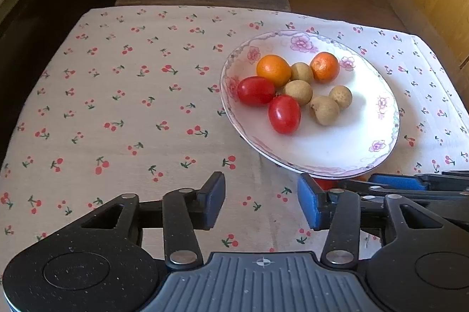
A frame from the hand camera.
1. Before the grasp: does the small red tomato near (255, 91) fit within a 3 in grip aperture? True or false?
True
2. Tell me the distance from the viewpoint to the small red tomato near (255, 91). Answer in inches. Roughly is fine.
9 in
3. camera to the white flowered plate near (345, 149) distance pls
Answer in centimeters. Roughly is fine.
25 cm
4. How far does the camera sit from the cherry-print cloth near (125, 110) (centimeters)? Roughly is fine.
23 cm
